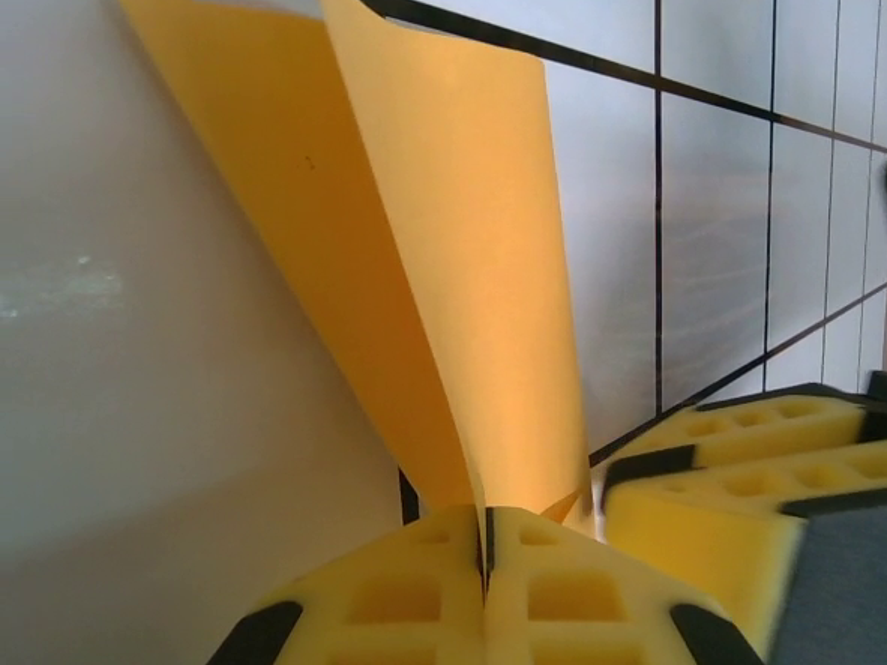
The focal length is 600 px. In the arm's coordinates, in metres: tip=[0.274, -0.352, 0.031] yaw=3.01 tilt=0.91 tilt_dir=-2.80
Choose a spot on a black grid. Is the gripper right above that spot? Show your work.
Black grid: at (431, 20)
Going straight down, the gripper lands at: (394, 501)
Offset right in the picture ~ 0.009 m
Offset up in the picture ~ 0.086 m
Picture right, in the arm's axes = (cos(yaw), sin(yaw)) = (cos(3.01), sin(3.01)) = (-0.991, 0.131)
Picture up, in the arm's axes = (-sin(yaw), cos(yaw)) = (-0.131, -0.991)
Move = offset right * picture right + offset up * picture up = 0.009 * (-0.991, 0.131) + 0.086 * (-0.131, -0.991) = (-0.020, -0.084) m
Target = tip + move = (0.274, -0.352) + (-0.020, -0.084) = (0.254, -0.436) m
Distance to move = sqrt((-0.020)**2 + (-0.084)**2) = 0.086 m
Lined up (within 0.02 m)? 0.086 >= 0.02, so no
